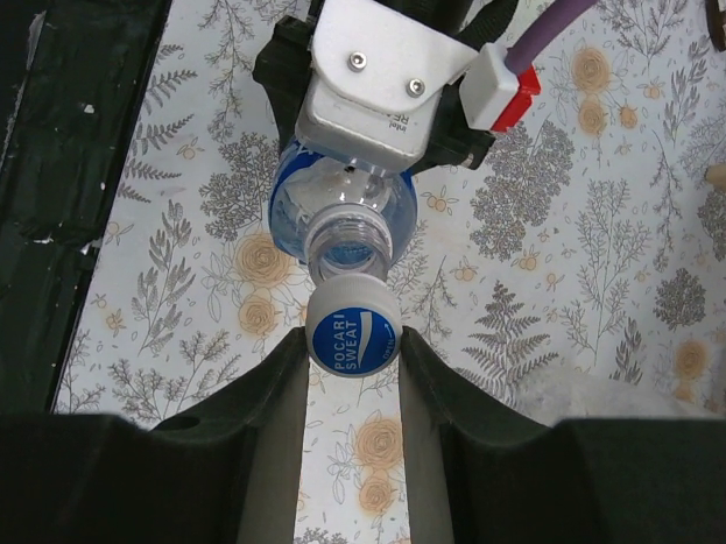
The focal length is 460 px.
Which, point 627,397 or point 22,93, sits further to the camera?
point 627,397

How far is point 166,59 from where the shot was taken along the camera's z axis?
31.7cm

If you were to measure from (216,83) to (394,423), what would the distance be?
289 millimetres

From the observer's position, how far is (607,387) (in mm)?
415

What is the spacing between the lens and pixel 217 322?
329 mm

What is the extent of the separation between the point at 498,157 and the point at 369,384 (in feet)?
0.701

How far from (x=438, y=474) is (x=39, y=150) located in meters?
0.341

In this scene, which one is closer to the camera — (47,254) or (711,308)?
(47,254)

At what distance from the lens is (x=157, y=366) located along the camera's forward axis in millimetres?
320

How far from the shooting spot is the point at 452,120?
0.516 feet

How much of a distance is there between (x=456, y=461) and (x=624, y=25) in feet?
1.576

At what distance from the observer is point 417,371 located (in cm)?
10.5

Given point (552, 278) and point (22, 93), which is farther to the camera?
point (552, 278)

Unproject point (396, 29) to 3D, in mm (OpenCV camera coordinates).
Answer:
(11, -76, 144)

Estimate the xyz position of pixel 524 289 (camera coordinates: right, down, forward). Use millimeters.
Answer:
(138, 15, 391)

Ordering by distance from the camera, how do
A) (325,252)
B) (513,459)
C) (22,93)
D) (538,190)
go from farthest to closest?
(538,190), (22,93), (325,252), (513,459)

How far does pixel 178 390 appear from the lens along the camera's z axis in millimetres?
323

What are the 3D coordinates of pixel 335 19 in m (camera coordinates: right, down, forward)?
(-0.009, -0.077, 0.139)

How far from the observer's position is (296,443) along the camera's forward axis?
4.52 inches

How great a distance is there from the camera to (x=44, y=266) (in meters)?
0.303

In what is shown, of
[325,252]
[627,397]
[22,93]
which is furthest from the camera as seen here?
[627,397]

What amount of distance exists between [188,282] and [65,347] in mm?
91

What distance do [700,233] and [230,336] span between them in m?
0.443
